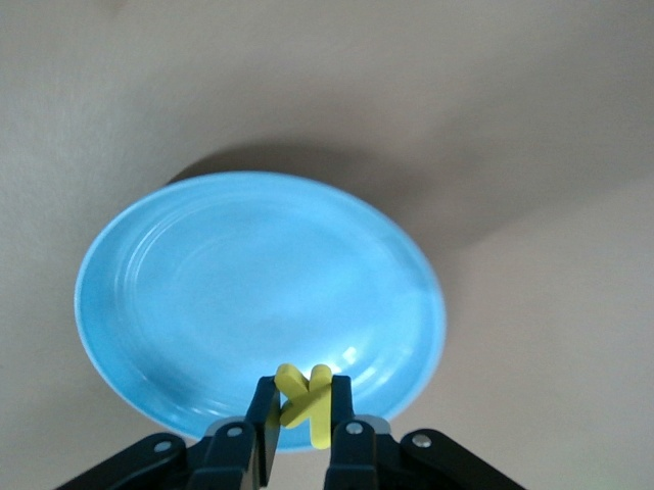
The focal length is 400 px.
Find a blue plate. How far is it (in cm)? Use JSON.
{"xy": [228, 276], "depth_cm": 22.0}
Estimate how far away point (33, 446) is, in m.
0.302
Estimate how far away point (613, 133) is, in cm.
19.0
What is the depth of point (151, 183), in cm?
19.8
